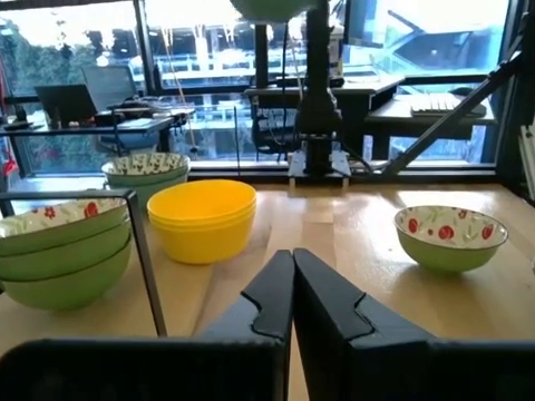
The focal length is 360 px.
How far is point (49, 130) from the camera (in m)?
1.94
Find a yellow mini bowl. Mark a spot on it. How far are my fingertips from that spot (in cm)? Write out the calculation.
Where the fingertips would meet: pixel (293, 266), depth ≈ 11.0 cm
Yellow mini bowl: pixel (201, 202), depth ≈ 44.4 cm
Ahead = object depth - fingertip depth = 44.4 - 11.0 = 33.4 cm
Right of the fingertips ≈ -8.2 cm
Down from the fingertips ≈ -2.1 cm
Total distance = √(ahead² + right² + down²) = √(33.4² + (-8.2)² + (-2.1)²) = 34.5 cm
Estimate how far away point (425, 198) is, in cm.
64.3
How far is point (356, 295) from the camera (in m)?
0.07
